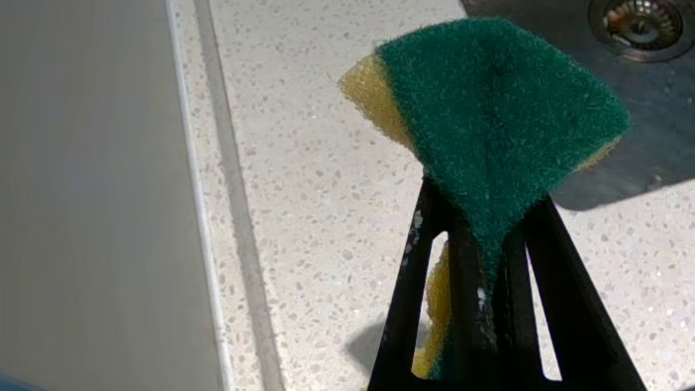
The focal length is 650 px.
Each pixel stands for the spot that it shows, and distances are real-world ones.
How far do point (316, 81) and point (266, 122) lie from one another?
3.5cm

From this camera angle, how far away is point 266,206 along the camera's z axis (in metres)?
0.320

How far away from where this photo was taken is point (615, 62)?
2.025ft

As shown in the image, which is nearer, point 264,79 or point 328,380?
point 328,380

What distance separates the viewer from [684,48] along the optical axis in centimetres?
61.8

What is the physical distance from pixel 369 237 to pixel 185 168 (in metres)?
0.093

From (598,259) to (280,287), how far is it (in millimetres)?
150

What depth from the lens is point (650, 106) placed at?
0.589 metres

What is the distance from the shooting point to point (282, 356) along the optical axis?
0.948 ft

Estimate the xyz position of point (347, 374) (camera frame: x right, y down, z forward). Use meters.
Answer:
(0.000, 0.079, 0.283)

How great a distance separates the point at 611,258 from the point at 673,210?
4.4 centimetres

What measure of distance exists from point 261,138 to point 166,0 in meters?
0.105

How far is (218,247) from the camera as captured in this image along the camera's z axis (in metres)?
0.304

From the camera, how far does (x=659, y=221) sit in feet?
0.989

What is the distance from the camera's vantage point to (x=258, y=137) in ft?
1.108

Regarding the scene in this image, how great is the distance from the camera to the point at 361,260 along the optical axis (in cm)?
30.3

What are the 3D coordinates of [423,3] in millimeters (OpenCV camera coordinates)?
(44, -110, 372)

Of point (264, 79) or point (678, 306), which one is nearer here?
point (678, 306)

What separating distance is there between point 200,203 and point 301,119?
0.220 feet

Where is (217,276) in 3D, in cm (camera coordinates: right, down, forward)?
(-5.7, 3.6, 29.7)
